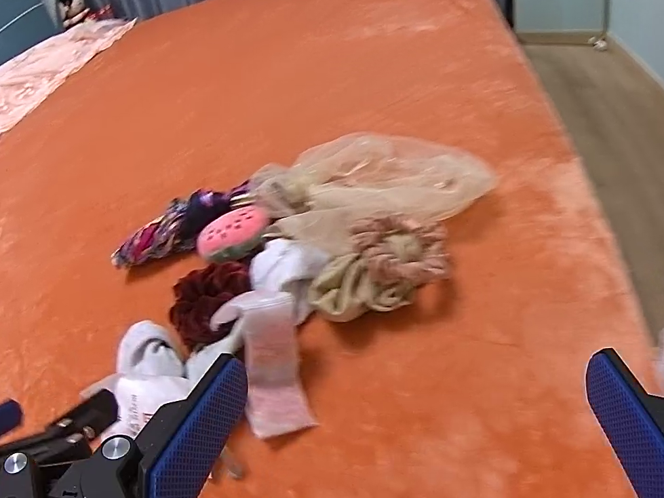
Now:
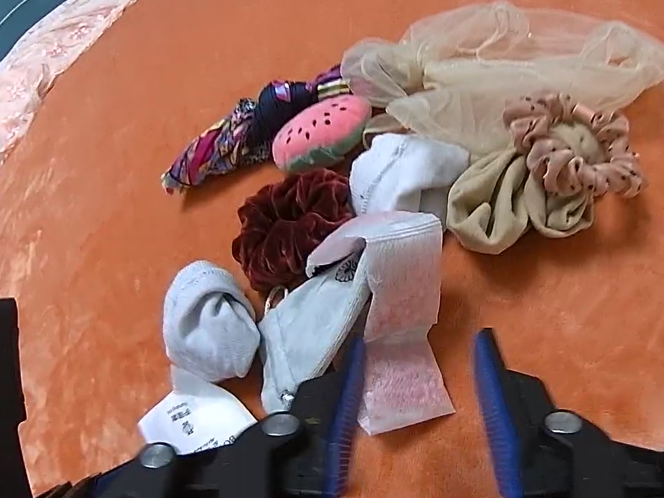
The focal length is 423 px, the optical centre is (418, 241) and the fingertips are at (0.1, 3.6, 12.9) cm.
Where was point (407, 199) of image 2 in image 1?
[288, 285]
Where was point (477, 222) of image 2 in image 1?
[329, 301]
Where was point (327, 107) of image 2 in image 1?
[238, 215]
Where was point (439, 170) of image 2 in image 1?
[309, 267]
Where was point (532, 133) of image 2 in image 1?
[365, 243]
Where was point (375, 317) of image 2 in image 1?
[251, 360]
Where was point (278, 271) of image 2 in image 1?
[201, 331]
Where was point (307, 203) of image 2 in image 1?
[222, 285]
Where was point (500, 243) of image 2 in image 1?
[343, 315]
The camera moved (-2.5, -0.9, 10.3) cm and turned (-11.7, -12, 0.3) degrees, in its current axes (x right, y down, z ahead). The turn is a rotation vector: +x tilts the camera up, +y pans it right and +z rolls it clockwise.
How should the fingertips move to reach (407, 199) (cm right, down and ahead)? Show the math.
Match in image 1: (288, 285)
Lens distortion: too large to triangulate
Depth ≈ 20.2 cm
Right of the camera = (x − centre x) × depth ÷ focal length = (407 − 418) × 20.2 ÷ 423 = -0.5 cm
Down from the camera = (y − centre y) × depth ÷ focal length = (199 − 241) × 20.2 ÷ 423 = -2.0 cm
Offset = (right, down, depth) − fingertips = (-0.5, -2.0, 20.2) − (0.1, 3.6, 12.9) = (-0.6, -5.6, 7.3) cm
Would the fingertips close on that exact spot? no
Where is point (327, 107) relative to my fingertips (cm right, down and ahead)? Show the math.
Match in image 1: (238, 215)
Lens distortion: too large to triangulate
Depth ≈ 25.7 cm
Right of the camera ≈ -5.8 cm
Down from the camera ≈ -8.5 cm
Offset = (right, down, depth) − fingertips = (-5.8, -8.5, 25.7) − (0.1, 3.6, 12.9) = (-5.9, -12.1, 12.8) cm
Would the fingertips close on that exact spot? no
